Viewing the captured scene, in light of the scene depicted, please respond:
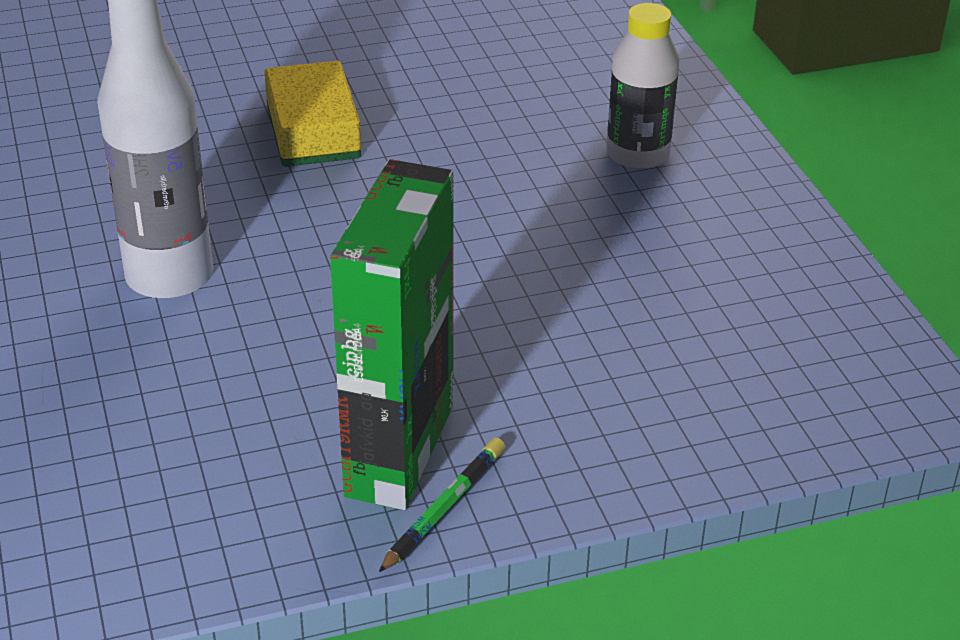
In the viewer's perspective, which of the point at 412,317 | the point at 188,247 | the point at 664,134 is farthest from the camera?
the point at 664,134

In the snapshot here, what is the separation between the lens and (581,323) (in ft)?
3.575

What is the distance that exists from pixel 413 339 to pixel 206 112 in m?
0.461

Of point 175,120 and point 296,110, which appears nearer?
point 175,120

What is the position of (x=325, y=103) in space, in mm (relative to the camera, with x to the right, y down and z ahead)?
(-116, -162, 1236)

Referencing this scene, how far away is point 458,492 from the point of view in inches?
37.64

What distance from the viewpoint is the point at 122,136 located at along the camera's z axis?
3.371 feet

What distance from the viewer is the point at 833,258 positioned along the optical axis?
3.769ft

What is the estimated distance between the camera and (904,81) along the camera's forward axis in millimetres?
2816

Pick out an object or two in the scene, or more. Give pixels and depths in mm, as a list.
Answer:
- bottle (643, 90): 1191 mm
- sponge (312, 113): 1225 mm

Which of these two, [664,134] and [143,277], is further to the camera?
[664,134]

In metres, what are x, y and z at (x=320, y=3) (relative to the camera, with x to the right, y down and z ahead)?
(-0.138, -0.273, 1.426)

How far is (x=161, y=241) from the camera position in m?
1.076

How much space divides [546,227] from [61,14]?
0.504 metres

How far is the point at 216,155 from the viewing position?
1.240 meters

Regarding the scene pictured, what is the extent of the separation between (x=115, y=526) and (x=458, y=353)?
249 mm

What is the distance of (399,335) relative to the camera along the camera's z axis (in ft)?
2.858

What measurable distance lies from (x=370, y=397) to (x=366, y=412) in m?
0.012
